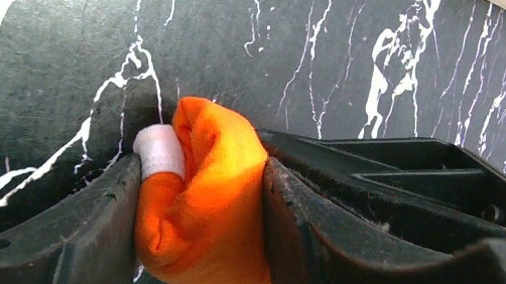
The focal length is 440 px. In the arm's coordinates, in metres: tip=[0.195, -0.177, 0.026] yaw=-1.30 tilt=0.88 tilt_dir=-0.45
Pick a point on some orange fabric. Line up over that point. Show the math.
Orange fabric: pixel (198, 227)
Where the gripper would land: (174, 154)
Offset right in the image ≈ -0.020 m (measured in the arm's xy plane; from this camera angle, the point appears right of the landing spot)
Offset up in the image ≈ -0.005 m
Image right, in the arm's axes = (cos(yaw), sin(yaw)) = (cos(-1.30), sin(-1.30)) = (0.267, -0.964)
Image up, in the arm's axes = (-sin(yaw), cos(yaw)) = (0.964, 0.267)
Move = offset right · image right + offset up · image up = -0.020 · (0.267, -0.964) + (-0.005) · (0.964, 0.267) = (-0.010, 0.018) m
New position = tip + move = (0.195, -0.177) + (-0.010, 0.018) = (0.185, -0.159) m
Distance to move = √((-0.010)² + 0.018²) = 0.021 m
Lined up to begin with (within 0.02 m)? 0.021 ≥ 0.02, so no
